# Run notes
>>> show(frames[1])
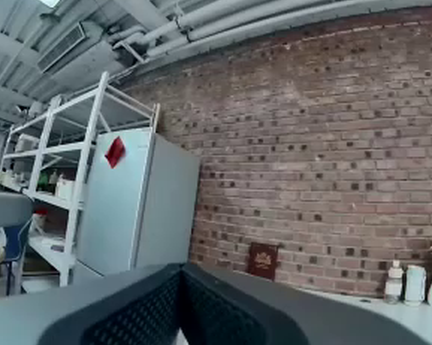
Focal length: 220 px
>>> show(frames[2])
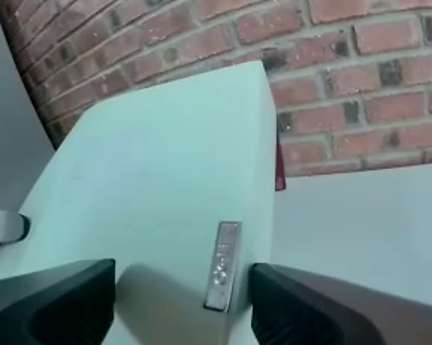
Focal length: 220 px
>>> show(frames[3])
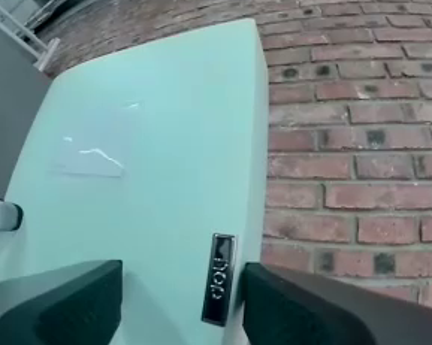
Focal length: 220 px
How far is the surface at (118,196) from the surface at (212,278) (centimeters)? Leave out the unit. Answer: 6
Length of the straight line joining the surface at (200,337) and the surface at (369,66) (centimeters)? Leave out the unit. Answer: 60
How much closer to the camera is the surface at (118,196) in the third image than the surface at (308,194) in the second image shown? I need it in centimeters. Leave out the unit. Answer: 29
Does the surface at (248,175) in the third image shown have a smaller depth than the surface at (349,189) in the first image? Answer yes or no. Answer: Yes.
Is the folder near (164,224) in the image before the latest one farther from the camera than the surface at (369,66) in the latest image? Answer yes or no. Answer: No.
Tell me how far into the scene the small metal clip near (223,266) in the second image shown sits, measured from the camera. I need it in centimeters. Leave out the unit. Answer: 9
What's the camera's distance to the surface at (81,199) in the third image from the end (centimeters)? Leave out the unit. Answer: 130
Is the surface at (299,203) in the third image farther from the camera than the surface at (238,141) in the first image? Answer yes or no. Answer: No.
